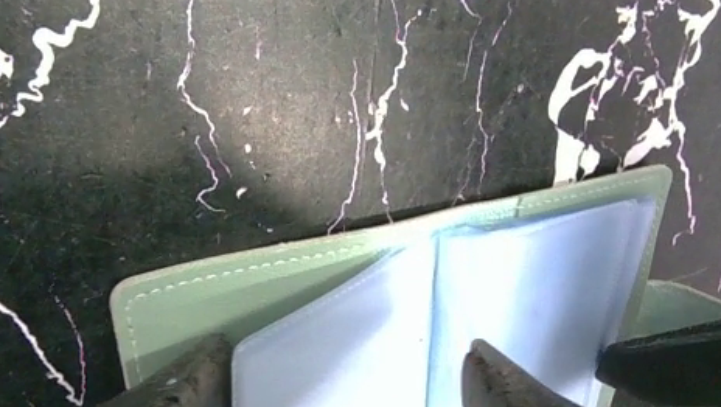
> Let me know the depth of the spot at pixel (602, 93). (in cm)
18.1 cm.
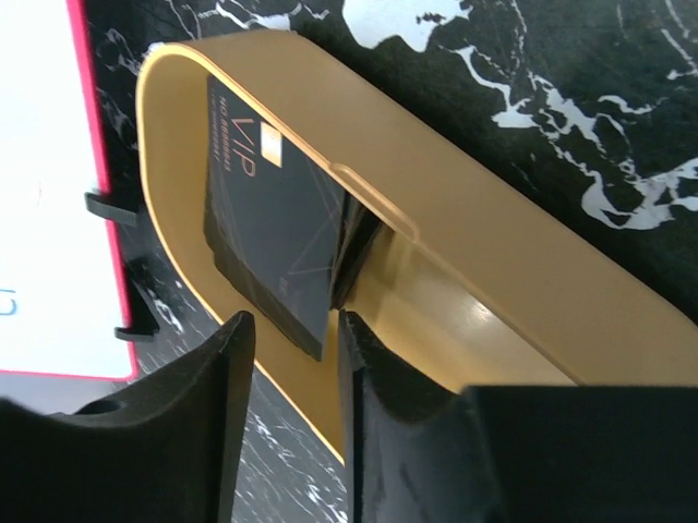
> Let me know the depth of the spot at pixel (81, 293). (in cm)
33.9 cm.
